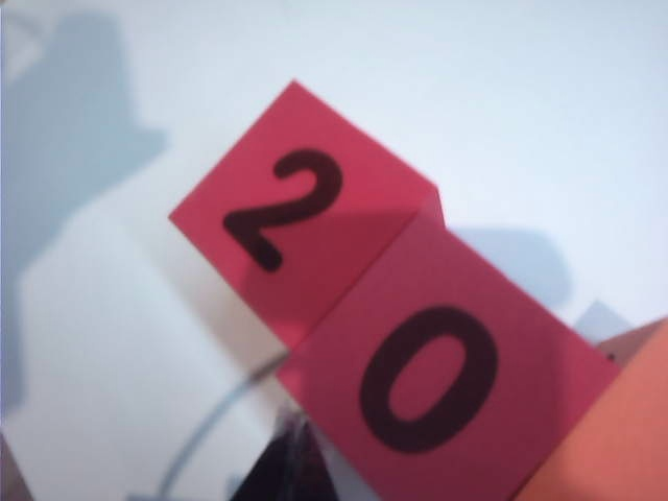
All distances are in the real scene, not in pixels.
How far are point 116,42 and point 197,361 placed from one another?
15.4cm

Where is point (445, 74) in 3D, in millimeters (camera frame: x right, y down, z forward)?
(37, -62, 170)

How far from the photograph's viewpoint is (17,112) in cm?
22.3

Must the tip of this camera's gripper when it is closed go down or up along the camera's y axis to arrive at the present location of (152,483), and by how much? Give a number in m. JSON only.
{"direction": "down", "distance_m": 0.040}

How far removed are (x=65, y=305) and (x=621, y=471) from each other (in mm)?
187

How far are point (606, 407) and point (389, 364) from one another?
0.040 metres

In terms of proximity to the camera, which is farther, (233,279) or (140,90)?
(140,90)

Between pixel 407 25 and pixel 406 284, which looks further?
pixel 407 25

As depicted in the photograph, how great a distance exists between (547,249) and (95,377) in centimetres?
16.1

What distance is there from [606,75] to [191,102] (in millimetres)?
154

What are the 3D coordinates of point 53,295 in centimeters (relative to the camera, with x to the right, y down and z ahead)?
(-11.3, 1.8, 18.8)

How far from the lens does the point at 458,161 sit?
160mm

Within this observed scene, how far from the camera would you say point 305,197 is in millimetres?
114

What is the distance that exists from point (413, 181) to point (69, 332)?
0.485 feet

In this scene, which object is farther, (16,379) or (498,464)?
(16,379)

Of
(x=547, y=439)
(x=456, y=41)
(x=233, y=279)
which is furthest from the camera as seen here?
(x=456, y=41)

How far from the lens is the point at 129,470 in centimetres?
15.9

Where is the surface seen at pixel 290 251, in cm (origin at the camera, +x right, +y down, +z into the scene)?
(-1.2, 0.0, 11.1)

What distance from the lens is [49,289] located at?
18.9 centimetres

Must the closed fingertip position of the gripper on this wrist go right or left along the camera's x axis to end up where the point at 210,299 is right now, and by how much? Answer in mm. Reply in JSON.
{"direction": "left", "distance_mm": 38}

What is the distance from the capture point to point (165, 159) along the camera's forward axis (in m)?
0.193

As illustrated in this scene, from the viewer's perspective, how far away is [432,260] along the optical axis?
0.333ft

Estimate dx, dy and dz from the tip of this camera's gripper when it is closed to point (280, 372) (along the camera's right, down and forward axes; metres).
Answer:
(-0.004, -0.010, 0.008)

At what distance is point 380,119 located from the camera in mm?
172

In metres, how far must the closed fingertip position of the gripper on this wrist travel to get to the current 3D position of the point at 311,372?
0.013

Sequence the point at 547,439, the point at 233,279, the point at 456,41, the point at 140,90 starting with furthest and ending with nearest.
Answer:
the point at 140,90, the point at 456,41, the point at 233,279, the point at 547,439

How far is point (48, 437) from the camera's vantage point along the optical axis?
17.0cm
